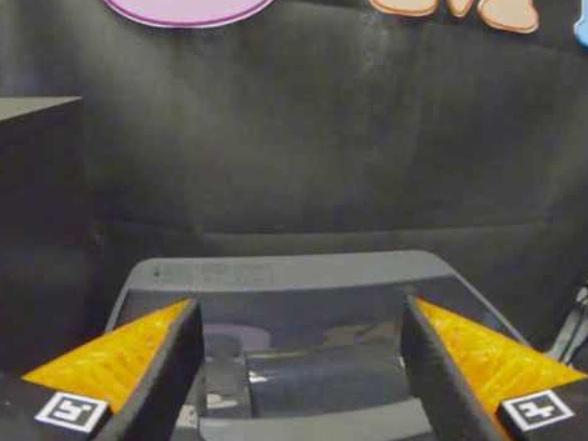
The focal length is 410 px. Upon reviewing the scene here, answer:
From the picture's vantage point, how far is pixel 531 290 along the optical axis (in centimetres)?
67.8

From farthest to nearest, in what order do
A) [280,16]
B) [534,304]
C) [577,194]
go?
[534,304] → [577,194] → [280,16]

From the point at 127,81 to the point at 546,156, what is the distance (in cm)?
60.4

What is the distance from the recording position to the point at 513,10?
417 millimetres

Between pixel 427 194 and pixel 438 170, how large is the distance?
1.61 inches

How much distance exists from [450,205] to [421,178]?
0.073 metres

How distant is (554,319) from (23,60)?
107.6 centimetres

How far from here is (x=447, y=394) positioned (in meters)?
0.099

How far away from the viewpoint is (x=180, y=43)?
400 mm

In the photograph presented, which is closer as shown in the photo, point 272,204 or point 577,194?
point 272,204

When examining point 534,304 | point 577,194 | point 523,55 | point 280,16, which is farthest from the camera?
point 534,304

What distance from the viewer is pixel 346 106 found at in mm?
462

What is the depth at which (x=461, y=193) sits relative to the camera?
54.7 cm

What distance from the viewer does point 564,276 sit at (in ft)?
2.245

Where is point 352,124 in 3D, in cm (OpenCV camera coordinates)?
(7.1, -13.1, 47.5)

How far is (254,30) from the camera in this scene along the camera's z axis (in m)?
0.402

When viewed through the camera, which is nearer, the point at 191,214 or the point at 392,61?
the point at 392,61

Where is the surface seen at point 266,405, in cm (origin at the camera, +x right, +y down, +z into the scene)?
(-2.5, 18.5, 32.1)

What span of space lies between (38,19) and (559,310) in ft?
3.542

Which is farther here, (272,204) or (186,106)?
(272,204)

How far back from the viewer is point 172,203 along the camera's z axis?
49.5cm

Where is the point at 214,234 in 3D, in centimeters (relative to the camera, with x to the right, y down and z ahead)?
(-10.3, 2.2, 52.5)

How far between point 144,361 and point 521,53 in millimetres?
580
